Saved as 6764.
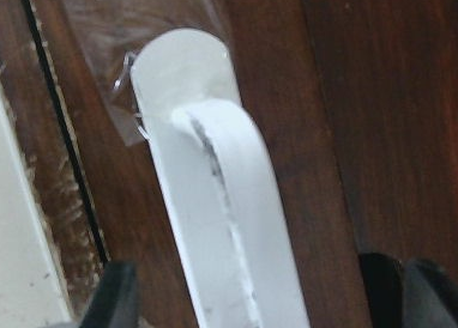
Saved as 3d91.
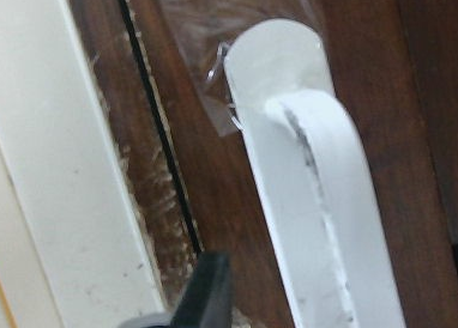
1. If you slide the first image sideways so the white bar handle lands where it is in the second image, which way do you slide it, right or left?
right
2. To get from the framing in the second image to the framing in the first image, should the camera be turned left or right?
right
